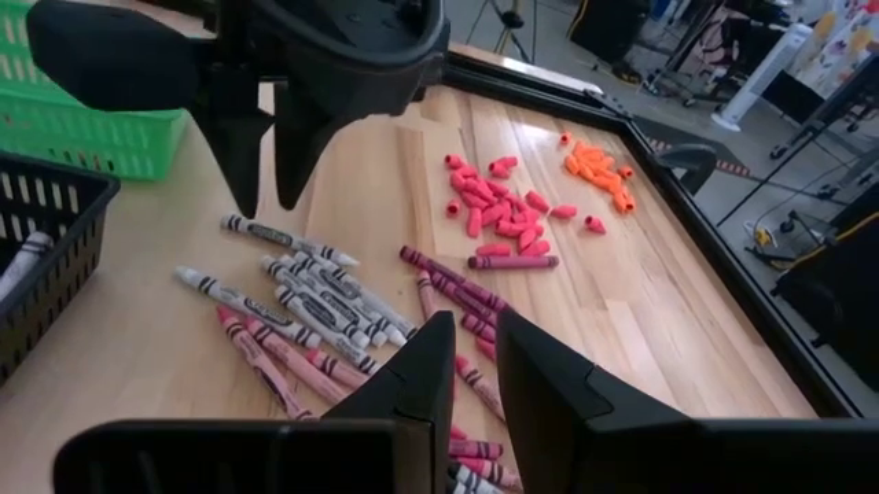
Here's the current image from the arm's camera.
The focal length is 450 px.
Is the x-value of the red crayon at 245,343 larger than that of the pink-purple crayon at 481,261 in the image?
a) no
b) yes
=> a)
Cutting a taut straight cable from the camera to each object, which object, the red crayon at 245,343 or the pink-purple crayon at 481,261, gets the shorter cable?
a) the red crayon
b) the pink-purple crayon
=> a)
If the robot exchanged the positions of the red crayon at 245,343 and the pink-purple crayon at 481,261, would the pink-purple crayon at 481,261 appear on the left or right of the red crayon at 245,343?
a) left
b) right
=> a)
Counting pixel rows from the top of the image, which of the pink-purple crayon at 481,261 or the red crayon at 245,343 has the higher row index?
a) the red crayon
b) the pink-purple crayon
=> a)
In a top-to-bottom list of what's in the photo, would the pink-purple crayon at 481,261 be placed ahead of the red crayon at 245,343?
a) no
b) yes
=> b)
